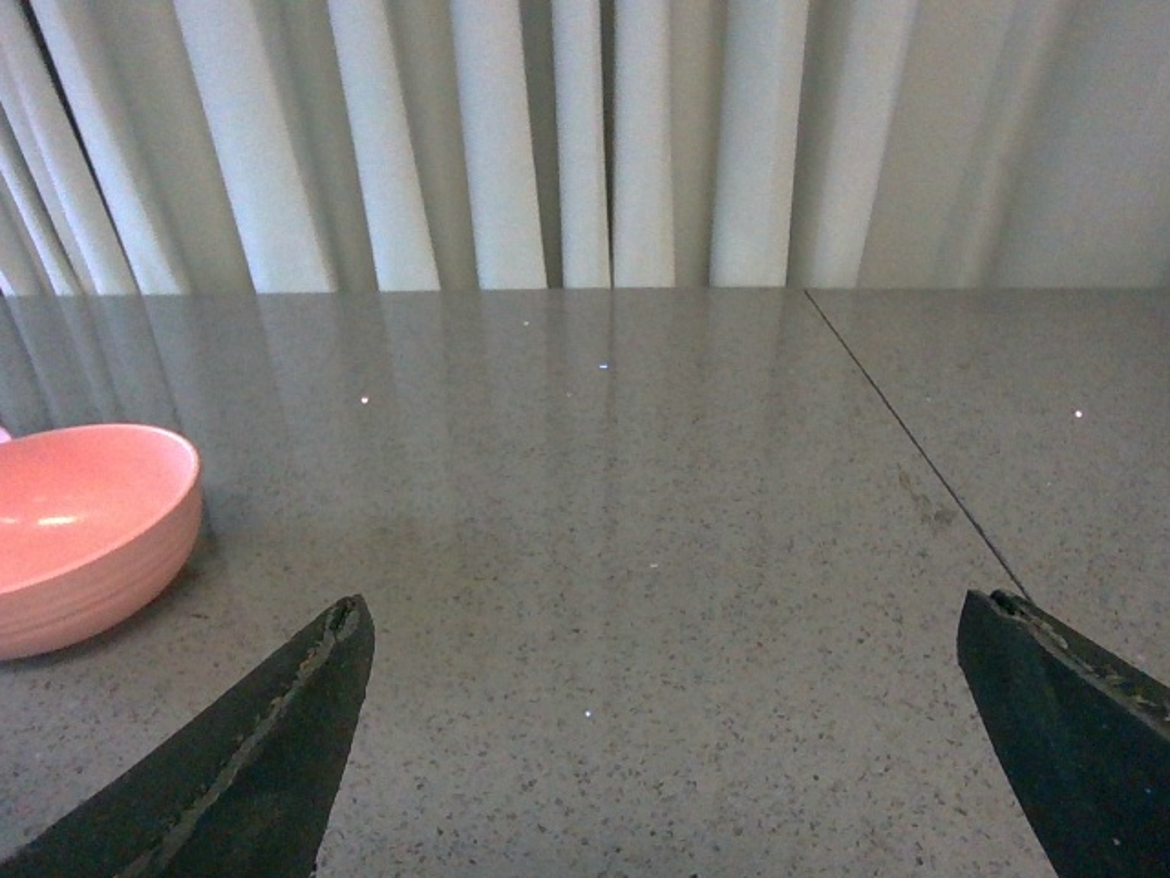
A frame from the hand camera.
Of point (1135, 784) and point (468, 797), point (468, 797) is lower.
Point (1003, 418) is 0.0 cm above the table.
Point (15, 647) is 2.5 cm above the table.
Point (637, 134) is 14.3 cm above the table.
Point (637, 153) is 12.8 cm above the table.
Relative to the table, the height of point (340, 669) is 15.8 cm.
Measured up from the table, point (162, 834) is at 16.8 cm.
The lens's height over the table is 22.6 cm.
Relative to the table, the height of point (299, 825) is 15.0 cm.
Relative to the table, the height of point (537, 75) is 18.9 cm.
